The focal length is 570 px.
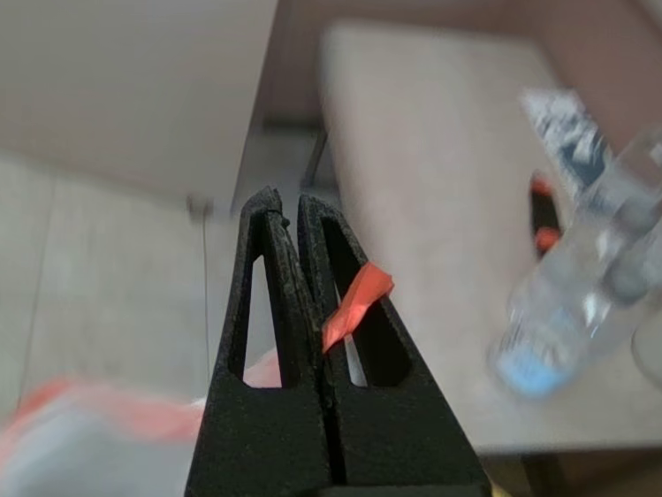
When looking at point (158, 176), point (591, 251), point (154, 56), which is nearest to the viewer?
point (591, 251)

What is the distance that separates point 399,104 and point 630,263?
400 mm

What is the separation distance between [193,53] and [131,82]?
0.123 meters

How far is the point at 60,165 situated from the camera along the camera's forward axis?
983mm

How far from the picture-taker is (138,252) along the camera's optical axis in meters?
1.010

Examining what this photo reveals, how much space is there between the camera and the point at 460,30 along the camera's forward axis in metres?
1.103

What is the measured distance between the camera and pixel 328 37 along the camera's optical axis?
920 millimetres

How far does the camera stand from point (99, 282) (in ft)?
3.136

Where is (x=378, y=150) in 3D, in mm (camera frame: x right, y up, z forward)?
(61, 132, 780)

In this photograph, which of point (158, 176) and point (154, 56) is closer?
point (154, 56)

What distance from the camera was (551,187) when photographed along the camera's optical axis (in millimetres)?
829

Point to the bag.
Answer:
(80, 462)

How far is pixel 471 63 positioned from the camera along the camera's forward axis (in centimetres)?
95.2

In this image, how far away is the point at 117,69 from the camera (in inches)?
32.53

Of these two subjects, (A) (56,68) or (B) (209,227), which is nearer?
(A) (56,68)

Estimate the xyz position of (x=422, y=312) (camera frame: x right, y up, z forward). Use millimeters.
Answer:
(98, -71, 656)

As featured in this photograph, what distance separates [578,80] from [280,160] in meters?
0.571

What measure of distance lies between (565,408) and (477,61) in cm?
57.3
